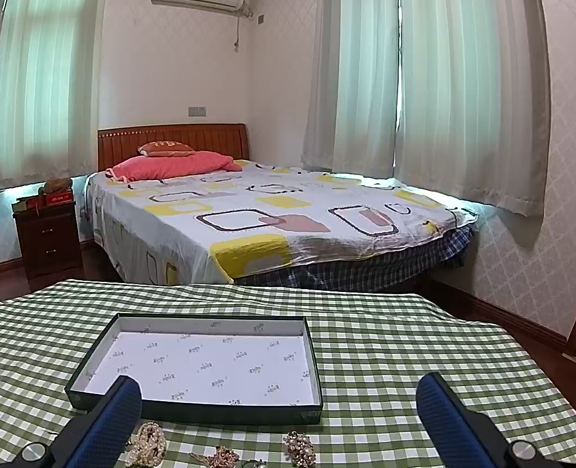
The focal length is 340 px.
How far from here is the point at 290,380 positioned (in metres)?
0.446

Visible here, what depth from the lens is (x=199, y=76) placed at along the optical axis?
2.818 metres

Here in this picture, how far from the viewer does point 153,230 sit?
3.481 feet

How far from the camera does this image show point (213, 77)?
2898 mm

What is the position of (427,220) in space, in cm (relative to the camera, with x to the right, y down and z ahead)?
(62.0, -7.3, 143.3)

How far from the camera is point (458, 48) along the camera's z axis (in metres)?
1.443

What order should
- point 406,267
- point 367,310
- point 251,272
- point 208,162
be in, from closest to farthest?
1. point 367,310
2. point 251,272
3. point 406,267
4. point 208,162

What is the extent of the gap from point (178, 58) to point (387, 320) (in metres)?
2.902

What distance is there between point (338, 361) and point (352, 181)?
1769mm

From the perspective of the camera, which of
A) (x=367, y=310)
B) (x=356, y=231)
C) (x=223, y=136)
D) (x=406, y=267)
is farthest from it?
(x=223, y=136)

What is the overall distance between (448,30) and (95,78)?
2.370 meters

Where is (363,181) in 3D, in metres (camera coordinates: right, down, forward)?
(0.480, -0.343, 2.131)

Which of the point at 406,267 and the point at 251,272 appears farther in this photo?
the point at 406,267

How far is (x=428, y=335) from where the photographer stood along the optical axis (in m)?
0.574

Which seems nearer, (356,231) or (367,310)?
(367,310)

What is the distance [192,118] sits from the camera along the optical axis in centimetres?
288.0

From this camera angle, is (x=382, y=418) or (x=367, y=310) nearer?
(x=382, y=418)

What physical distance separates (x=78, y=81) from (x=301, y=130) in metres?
1.793

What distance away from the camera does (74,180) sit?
2.232 metres

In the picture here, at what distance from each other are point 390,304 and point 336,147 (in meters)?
1.651

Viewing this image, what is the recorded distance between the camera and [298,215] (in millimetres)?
1162

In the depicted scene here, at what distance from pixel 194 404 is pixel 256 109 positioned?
3033mm

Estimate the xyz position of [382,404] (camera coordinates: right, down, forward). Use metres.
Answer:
(0.129, 0.224, 0.403)
